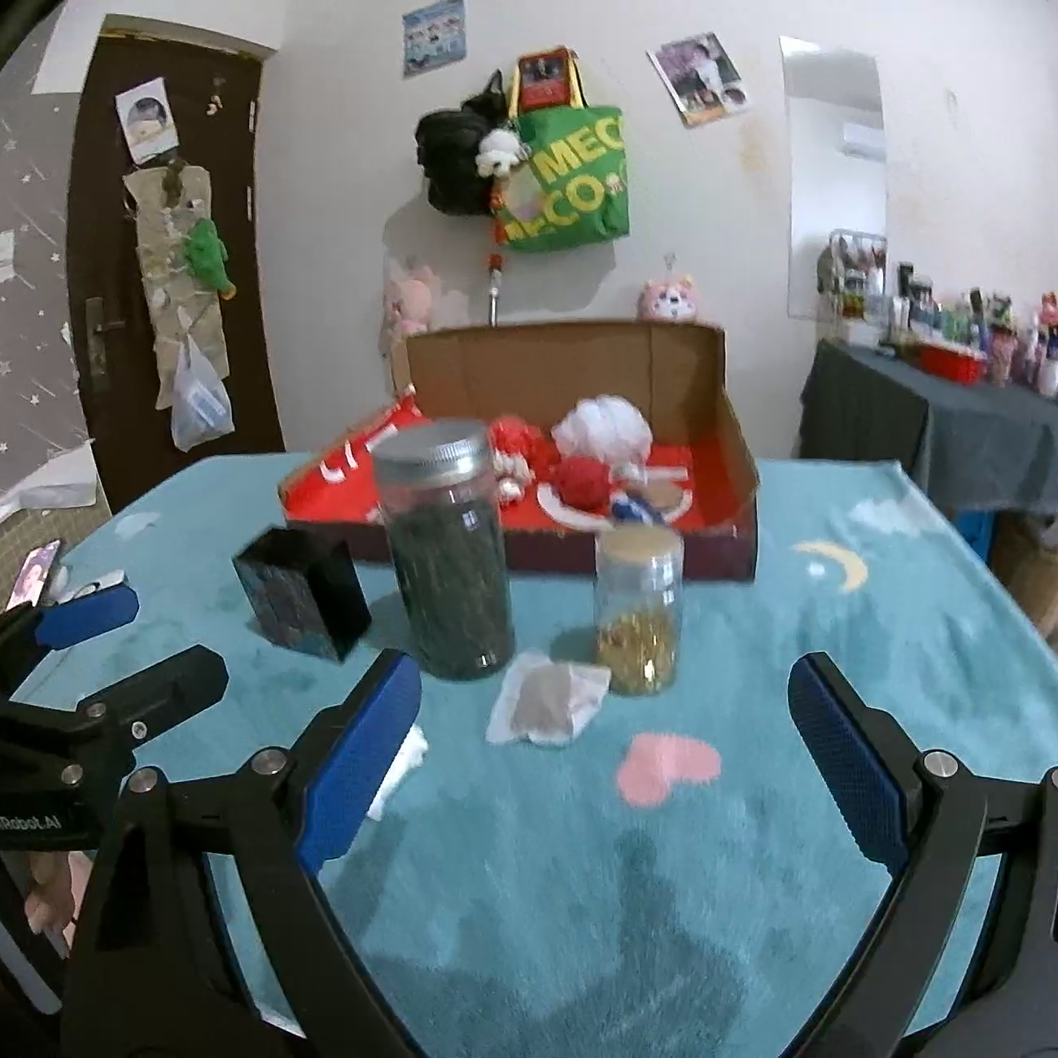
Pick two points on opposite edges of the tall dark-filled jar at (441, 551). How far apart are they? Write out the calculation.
Actual size ≈ 5.6 cm
Endpoints: (391, 563), (504, 537)
Apparent size = √((504 - 391)² + (563 - 537)²) = 116 px
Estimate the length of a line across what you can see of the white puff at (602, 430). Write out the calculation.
Actual size ≈ 9.2 cm
Endpoints: (552, 430), (650, 430)
Apparent size = 650 - 552 = 98 px
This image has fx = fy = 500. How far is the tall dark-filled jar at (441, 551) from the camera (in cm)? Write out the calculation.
Distance from the camera = focal length × actual size / apparent size = 500 × 5.6 / 116 = 24.1 cm
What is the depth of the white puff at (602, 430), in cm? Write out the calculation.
Distance from the camera = focal length × actual size / apparent size = 500 × 9.2 / 98 = 46.9 cm
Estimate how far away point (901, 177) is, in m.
0.985
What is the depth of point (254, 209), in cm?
121.0
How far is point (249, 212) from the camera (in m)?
1.193
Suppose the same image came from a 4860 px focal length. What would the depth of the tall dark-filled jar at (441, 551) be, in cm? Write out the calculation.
Distance from the camera = focal length × actual size / apparent size = 4860 × 5.6 / 116 = 234.6 cm
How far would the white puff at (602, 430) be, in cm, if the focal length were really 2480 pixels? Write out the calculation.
Distance from the camera = focal length × actual size / apparent size = 2480 × 9.2 / 98 = 232.8 cm
